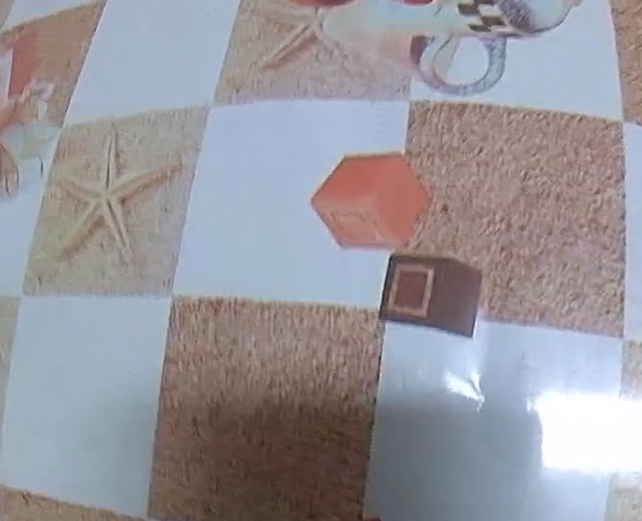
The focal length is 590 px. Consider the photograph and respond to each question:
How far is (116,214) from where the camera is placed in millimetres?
191

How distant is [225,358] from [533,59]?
132 mm

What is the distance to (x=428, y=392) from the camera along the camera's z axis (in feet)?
0.490

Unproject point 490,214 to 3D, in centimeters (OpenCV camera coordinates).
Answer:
(4.6, -1.4, 16.1)

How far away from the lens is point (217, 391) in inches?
6.42

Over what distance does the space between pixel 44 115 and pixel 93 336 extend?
100 mm

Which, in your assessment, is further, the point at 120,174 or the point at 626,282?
the point at 120,174

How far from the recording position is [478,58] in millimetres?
177

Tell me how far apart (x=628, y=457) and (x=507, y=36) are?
0.437ft

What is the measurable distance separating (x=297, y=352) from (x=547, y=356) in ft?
0.220

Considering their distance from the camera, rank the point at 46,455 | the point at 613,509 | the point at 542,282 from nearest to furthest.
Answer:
1. the point at 613,509
2. the point at 542,282
3. the point at 46,455

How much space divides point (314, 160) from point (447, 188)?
4.0 centimetres

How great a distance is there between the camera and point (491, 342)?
15.0 cm

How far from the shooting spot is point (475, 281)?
156mm

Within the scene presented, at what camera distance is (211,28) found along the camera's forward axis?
0.207 m

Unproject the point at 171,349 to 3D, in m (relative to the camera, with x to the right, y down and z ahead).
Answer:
(-0.044, 0.025, 0.171)

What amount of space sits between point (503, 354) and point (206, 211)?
0.097 meters

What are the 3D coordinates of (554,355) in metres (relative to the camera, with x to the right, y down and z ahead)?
(0.061, 0.022, 0.145)

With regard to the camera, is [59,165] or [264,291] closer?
[264,291]

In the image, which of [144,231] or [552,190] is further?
[144,231]

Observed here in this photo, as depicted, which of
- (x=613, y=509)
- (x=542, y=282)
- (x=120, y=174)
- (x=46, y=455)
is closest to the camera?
(x=613, y=509)

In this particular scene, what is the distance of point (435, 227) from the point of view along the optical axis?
0.535ft

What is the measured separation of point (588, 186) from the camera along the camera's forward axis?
0.157 metres
